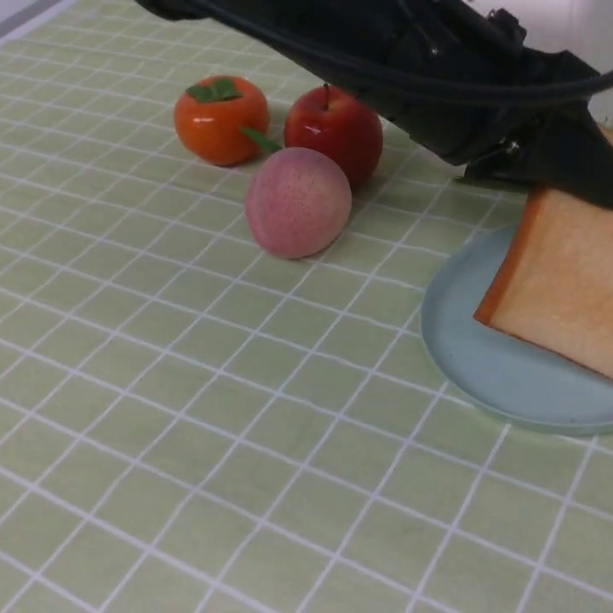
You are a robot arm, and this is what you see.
Q1. is the peach more than 100 mm across
Reply YES or NO.
A1. NO

Q2. Is the peach positioned on the right or on the left of the toast, as seen in the image?
A2. left

Q3. In the frame, is the plate at pixel column 535, row 388 to the right or to the left of the peach?
A3. right

Q4. With the plate at pixel column 535, row 388 as the fixed target, is the toast moved down or up in the image?
A4. down

Q5. To get to the peach, what vertical direction in the photo does the plate at pixel column 535, row 388 need to move in?
A5. up

